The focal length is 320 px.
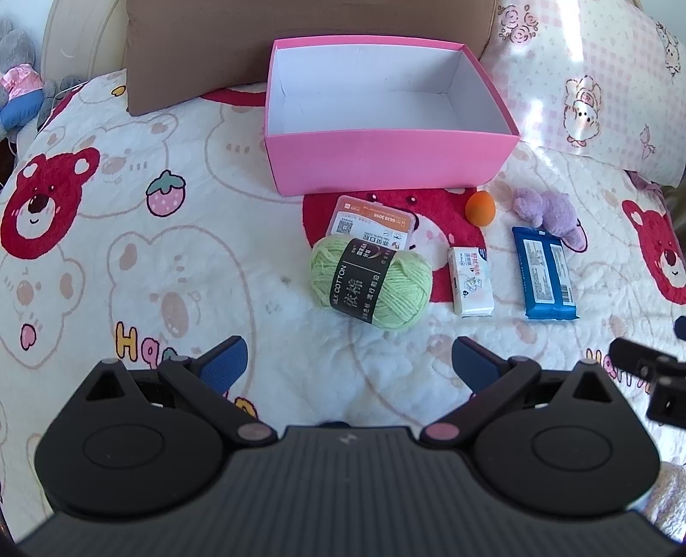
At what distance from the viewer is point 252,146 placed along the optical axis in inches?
16.49

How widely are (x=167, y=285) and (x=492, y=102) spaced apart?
1.520ft

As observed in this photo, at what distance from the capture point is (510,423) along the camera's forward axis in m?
0.058

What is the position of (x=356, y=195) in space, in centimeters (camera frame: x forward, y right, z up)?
(39.3, 1.3, 8.6)

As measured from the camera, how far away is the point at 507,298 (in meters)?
0.348

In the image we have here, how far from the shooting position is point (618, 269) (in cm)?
36.9

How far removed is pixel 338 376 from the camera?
0.297m

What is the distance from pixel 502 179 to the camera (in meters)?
0.423

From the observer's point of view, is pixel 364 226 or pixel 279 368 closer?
pixel 279 368

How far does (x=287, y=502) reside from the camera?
41 mm

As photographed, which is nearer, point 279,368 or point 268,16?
point 279,368

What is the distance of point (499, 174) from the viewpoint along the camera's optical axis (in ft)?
1.398

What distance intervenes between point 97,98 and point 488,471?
773mm

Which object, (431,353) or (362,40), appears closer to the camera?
(431,353)

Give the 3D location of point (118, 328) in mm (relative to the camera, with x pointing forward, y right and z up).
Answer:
(298, -262, -74)

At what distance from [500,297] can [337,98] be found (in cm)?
37.3

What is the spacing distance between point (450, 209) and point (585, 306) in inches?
9.14

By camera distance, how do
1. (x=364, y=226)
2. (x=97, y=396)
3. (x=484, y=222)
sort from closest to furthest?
(x=97, y=396)
(x=364, y=226)
(x=484, y=222)

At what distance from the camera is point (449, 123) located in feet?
1.475

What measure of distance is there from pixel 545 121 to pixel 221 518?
590mm

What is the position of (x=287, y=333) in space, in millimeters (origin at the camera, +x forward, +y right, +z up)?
(315, -59, -69)

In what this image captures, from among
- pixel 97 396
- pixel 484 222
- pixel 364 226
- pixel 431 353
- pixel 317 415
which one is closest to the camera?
pixel 97 396

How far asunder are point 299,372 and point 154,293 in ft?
0.627
